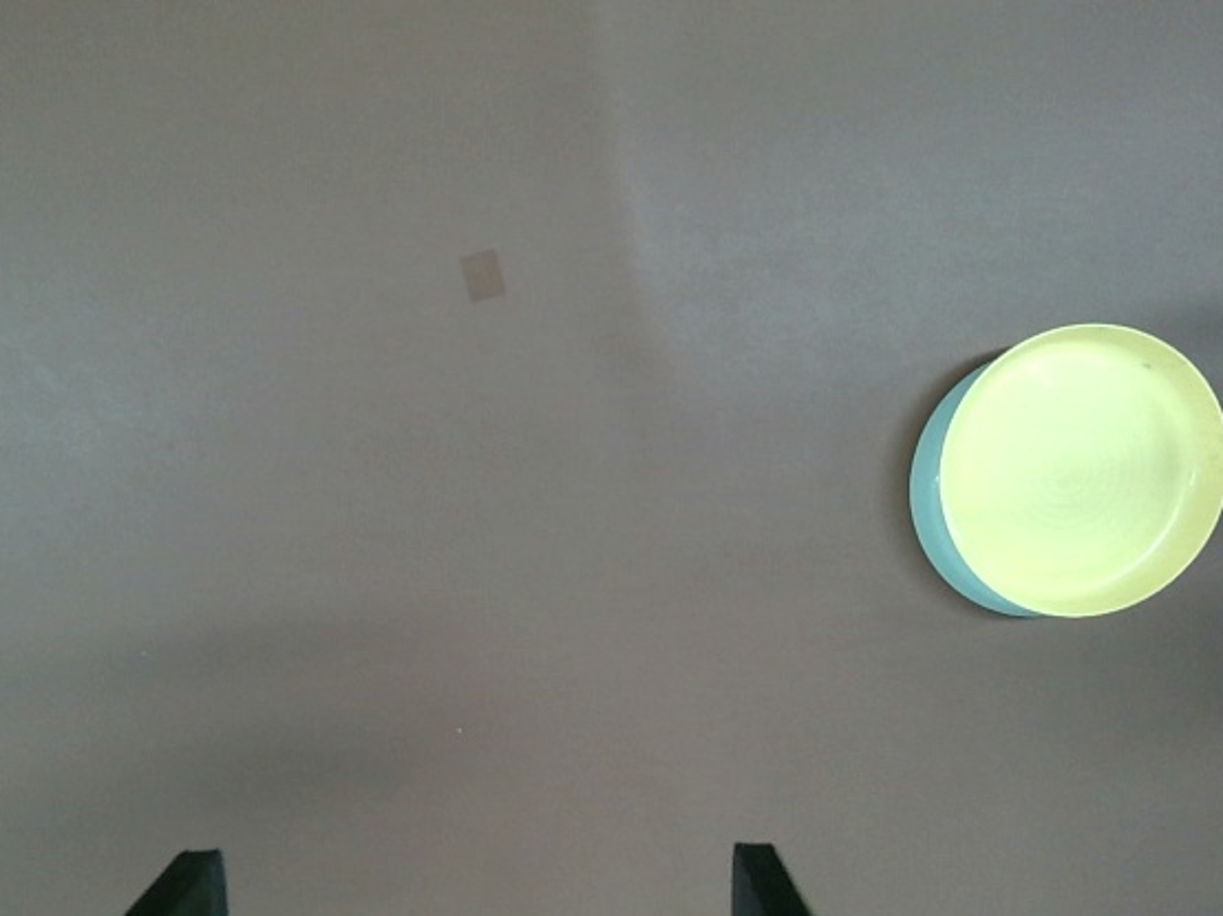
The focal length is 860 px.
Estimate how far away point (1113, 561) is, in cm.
56.5
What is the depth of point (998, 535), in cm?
56.3
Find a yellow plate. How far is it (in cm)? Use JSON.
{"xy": [1087, 451], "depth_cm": 55.6}
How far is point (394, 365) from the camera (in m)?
0.561
